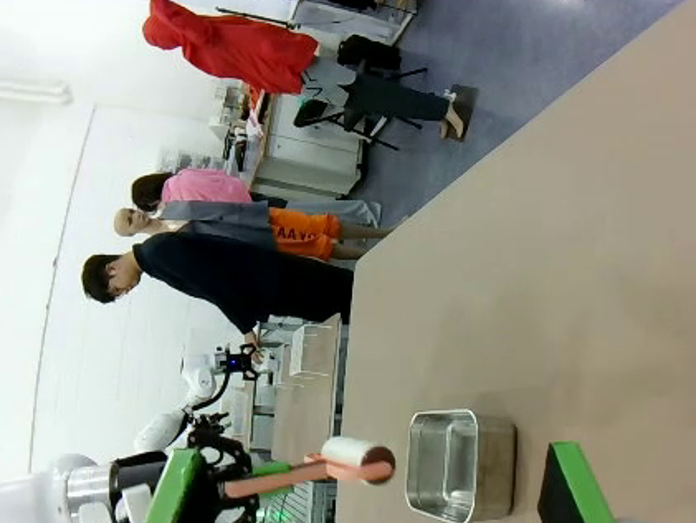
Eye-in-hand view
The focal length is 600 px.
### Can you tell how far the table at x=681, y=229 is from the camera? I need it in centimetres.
I'd estimate 43.9 cm.

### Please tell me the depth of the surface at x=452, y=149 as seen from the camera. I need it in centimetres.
Close to 296.2 cm.

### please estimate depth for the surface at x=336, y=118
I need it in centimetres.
Roughly 363.8 cm.

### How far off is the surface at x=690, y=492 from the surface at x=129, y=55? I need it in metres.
roughly 4.685 m

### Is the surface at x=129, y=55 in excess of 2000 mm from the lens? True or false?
true

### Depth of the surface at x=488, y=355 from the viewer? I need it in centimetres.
Maybe 70.9 cm.

